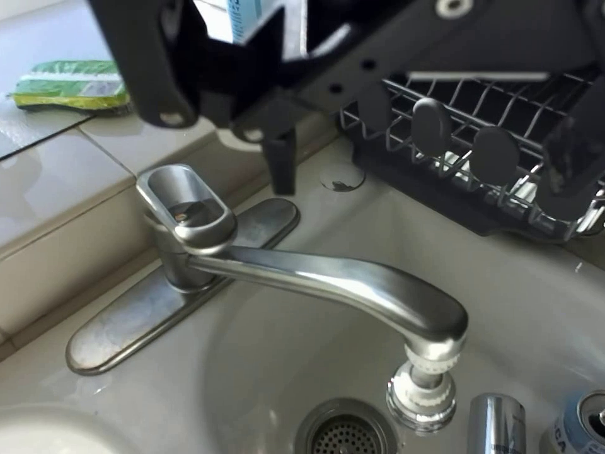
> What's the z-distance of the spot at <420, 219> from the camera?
Approximately 53.1 centimeters.
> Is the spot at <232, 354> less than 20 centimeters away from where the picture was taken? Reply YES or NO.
NO.
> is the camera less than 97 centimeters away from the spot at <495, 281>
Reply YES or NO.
YES.
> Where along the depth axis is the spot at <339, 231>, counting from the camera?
Approximately 52.5 centimeters.
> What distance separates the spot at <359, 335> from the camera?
Approximately 43.7 centimeters.
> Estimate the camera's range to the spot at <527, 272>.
Approximately 47.1 centimeters.
